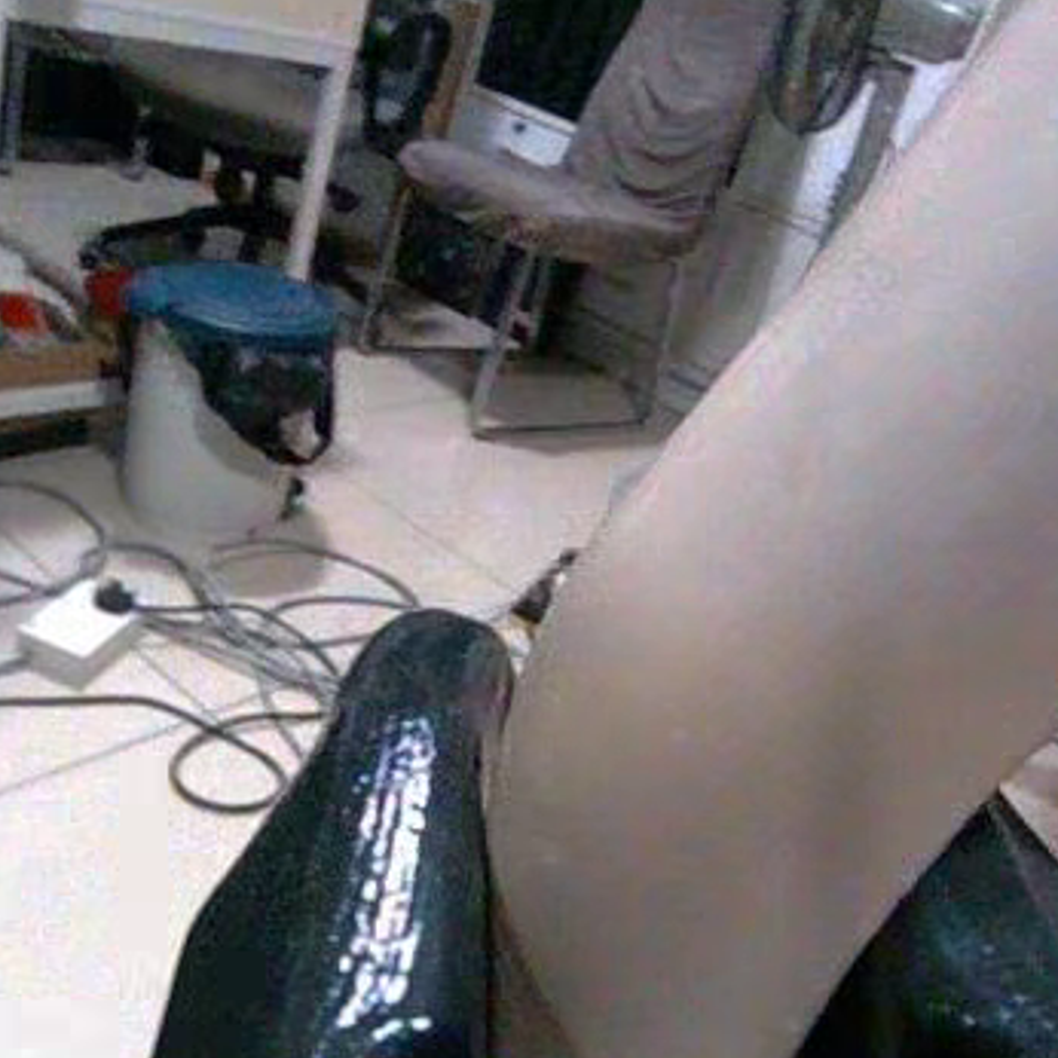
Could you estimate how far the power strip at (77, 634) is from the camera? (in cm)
~114.9 centimetres
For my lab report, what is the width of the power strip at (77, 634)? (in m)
~0.111 metres
